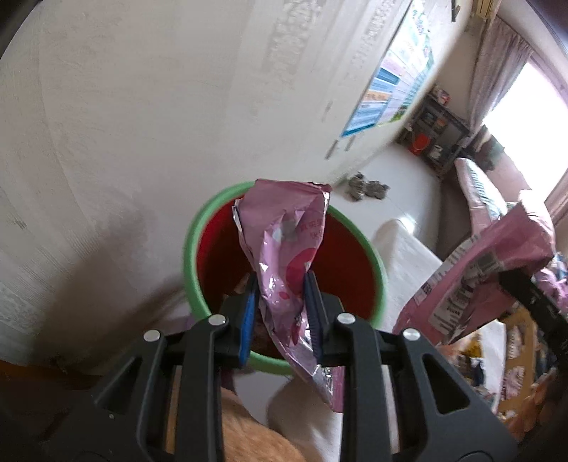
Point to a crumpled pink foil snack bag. 284,256
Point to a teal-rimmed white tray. The camera can't see the teal-rimmed white tray from here.
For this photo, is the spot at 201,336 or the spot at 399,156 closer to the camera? The spot at 201,336.
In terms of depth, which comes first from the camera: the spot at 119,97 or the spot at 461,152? The spot at 119,97.
